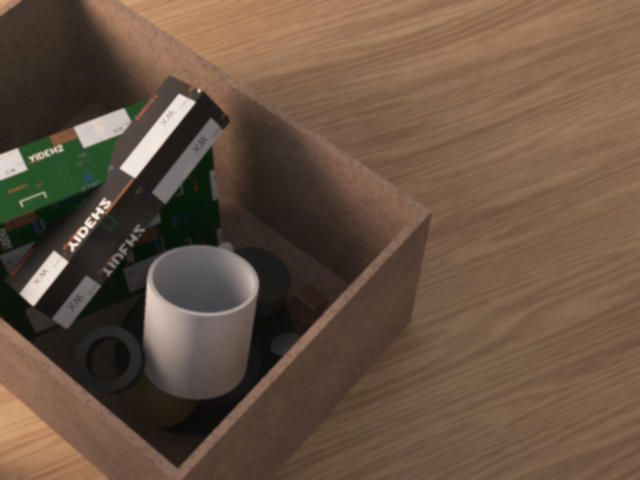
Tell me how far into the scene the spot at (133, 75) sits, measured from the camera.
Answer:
91.6 centimetres
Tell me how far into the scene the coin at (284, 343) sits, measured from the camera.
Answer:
85.2 centimetres
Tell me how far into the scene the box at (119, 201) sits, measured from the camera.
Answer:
74.3 centimetres
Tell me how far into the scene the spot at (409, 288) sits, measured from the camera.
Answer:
82.7 centimetres
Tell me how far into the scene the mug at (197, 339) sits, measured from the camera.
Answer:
72.9 centimetres
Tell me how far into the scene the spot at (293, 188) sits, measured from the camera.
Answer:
85.8 centimetres
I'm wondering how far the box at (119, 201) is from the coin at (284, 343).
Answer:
19.1 centimetres
